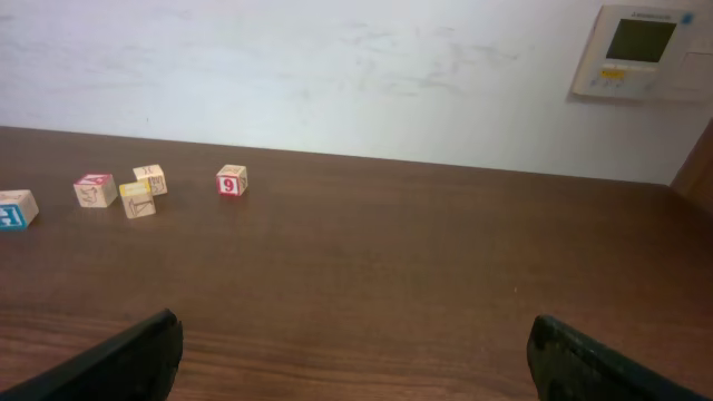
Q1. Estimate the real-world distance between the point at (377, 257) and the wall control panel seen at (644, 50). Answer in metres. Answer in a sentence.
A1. In the real scene, the point at (377, 257) and the wall control panel seen at (644, 50) are separated by 0.509 metres, point to point.

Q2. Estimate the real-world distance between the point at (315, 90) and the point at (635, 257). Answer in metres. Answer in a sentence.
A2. In the real scene, the point at (315, 90) and the point at (635, 257) are separated by 0.491 metres, point to point.

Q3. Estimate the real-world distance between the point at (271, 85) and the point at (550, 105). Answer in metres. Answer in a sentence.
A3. In the real scene, the point at (271, 85) and the point at (550, 105) are separated by 0.449 metres, point to point.

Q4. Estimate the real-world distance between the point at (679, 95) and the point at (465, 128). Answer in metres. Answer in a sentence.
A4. In the real scene, the point at (679, 95) and the point at (465, 128) are separated by 0.329 metres, point to point.

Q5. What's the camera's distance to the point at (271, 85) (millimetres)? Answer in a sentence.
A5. Measured from the camera, the point at (271, 85) is 572 millimetres away.

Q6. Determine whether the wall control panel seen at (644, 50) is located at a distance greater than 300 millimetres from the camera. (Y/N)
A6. Y

